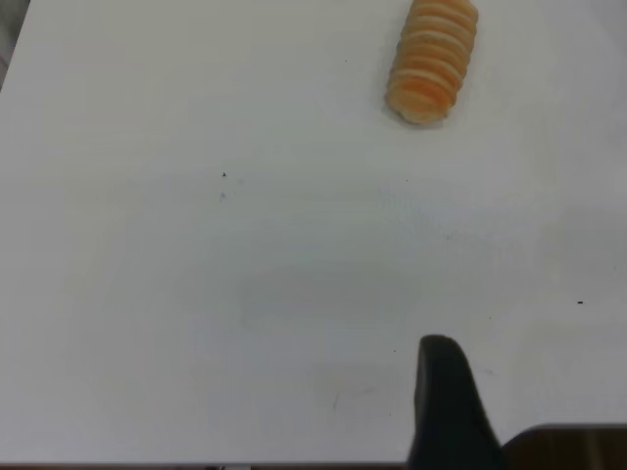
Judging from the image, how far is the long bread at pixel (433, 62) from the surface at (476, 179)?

0.106m

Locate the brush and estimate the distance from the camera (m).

The camera can't see the brush from here.

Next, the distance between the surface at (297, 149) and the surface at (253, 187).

0.053m

